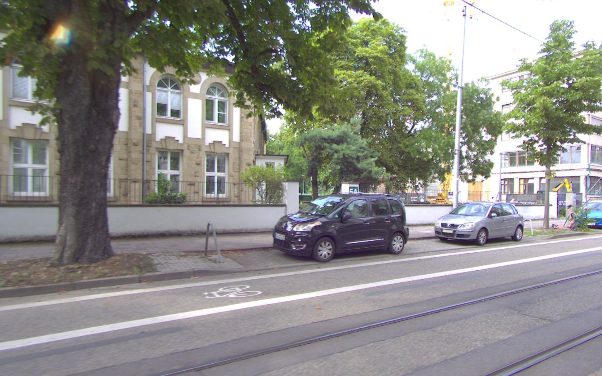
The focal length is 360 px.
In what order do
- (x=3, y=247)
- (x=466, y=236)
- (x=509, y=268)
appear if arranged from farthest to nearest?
(x=466, y=236) → (x=3, y=247) → (x=509, y=268)

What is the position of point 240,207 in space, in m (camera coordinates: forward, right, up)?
(12.78, -2.20, -0.69)

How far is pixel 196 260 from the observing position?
301 inches

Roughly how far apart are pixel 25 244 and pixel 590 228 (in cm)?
2257

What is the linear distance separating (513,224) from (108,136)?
44.9 ft

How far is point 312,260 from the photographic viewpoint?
8.49m

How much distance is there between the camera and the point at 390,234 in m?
9.98

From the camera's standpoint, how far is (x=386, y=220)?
981cm

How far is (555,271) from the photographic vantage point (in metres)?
7.22

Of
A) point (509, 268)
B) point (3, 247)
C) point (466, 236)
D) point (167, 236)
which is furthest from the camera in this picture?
point (466, 236)

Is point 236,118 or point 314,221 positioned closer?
point 314,221

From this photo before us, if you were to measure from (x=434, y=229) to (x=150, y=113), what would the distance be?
13491 millimetres

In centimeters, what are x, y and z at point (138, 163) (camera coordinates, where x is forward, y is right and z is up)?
(1648, -758, 110)

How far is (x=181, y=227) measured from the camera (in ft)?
38.4

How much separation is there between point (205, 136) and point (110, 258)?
12133mm

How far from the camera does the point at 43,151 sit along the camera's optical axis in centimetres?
1482

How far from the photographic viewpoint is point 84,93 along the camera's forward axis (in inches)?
259

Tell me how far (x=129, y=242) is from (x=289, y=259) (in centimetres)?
455

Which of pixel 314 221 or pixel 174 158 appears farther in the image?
pixel 174 158

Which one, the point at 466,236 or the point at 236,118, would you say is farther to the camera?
the point at 236,118

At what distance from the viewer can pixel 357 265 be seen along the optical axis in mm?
7873

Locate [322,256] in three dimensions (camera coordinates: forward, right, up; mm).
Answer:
(8665, 520, -1624)

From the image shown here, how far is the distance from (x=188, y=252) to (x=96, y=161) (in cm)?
288
